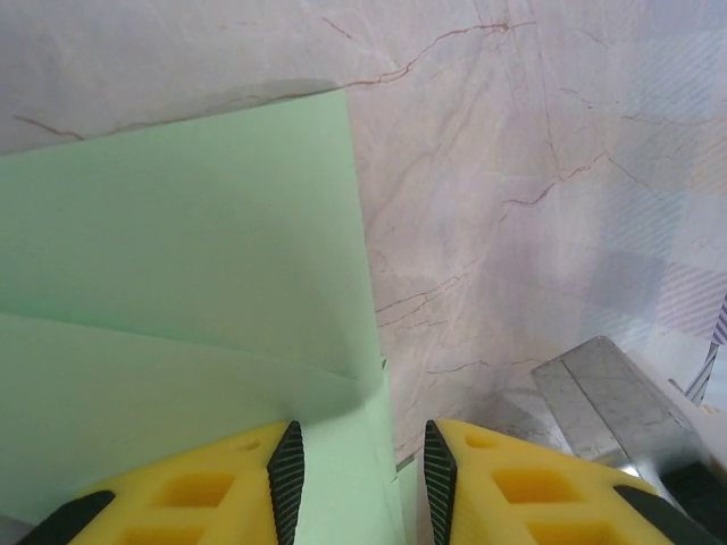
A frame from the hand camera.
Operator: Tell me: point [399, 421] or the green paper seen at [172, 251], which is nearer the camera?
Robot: The nearer to the camera, of point [399, 421] and the green paper seen at [172, 251], is the green paper seen at [172, 251].
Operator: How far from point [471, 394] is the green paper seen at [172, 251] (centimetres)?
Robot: distance from the green paper seen at [172, 251] to point [471, 394] is roughly 10.9 cm
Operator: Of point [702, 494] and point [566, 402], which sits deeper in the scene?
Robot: In this photo, of point [702, 494] and point [566, 402], the more distant one is point [566, 402].
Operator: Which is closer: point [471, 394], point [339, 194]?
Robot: Of point [471, 394] and point [339, 194], the one in front from the camera's view is point [339, 194].
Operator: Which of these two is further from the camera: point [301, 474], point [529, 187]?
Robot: Of point [301, 474] and point [529, 187], the more remote from the camera is point [529, 187].
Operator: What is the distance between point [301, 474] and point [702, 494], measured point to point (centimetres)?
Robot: Straight-line distance, point [301, 474] to point [702, 494]: 7.8 cm.
